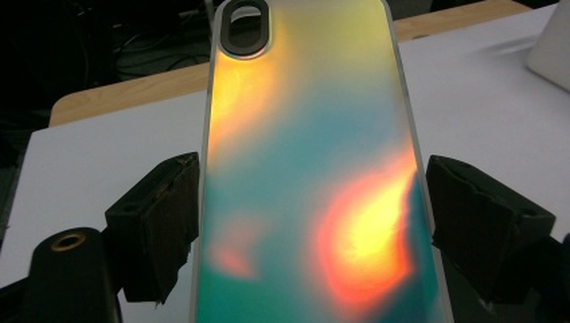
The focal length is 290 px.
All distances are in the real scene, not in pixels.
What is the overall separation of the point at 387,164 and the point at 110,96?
1.366 ft

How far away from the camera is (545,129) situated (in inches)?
11.88

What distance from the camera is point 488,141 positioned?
0.293m

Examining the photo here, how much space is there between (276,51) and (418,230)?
0.234 ft

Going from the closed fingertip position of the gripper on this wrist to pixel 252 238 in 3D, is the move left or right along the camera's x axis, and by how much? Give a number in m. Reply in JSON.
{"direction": "left", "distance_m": 0.019}

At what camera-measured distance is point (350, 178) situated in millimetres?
86

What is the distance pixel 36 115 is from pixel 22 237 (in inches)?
46.27

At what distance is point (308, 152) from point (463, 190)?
0.137ft

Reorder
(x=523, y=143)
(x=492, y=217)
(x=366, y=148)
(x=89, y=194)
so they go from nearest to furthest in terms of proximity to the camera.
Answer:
(x=492, y=217) < (x=366, y=148) < (x=89, y=194) < (x=523, y=143)

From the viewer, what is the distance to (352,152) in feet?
0.286

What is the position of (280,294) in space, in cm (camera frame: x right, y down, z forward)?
(-0.1, 3.5, 7.8)

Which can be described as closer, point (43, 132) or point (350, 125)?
point (350, 125)

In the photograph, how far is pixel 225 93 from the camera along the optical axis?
0.306 feet

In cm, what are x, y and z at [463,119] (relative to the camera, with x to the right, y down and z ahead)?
(19.4, -4.7, 31.6)

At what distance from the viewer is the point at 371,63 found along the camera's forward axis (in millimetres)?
97

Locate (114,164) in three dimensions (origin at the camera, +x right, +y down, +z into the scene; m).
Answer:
(-0.169, 0.003, 0.289)

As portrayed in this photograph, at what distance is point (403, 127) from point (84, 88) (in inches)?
57.95

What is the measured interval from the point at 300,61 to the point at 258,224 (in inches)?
2.14

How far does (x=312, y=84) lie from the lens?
0.308ft

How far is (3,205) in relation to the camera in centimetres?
100.8

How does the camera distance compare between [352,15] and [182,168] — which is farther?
[352,15]

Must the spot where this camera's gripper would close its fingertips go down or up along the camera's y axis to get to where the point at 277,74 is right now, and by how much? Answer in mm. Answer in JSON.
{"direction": "up", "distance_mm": 36}

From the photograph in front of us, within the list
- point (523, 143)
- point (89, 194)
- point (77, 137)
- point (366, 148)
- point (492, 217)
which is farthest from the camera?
point (77, 137)

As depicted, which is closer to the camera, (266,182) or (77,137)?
(266,182)

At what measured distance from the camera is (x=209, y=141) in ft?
0.292

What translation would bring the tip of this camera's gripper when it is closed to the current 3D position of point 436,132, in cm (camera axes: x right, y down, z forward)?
(14.8, -3.8, 19.0)

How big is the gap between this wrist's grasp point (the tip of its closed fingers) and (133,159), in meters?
0.241
